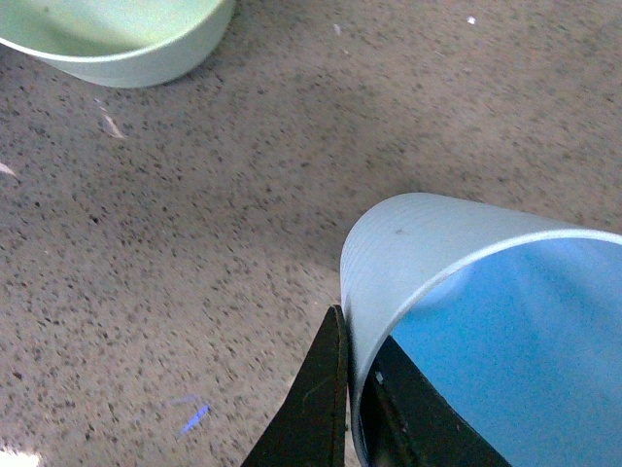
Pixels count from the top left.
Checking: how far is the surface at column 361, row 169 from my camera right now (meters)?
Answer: 0.197 m.
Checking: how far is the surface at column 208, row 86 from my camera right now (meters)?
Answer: 0.190 m.
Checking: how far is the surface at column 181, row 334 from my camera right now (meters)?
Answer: 0.176 m.
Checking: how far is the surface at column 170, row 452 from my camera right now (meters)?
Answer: 0.169 m.
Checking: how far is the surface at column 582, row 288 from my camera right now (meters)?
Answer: 0.115 m.
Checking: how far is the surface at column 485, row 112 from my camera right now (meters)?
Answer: 0.211 m.
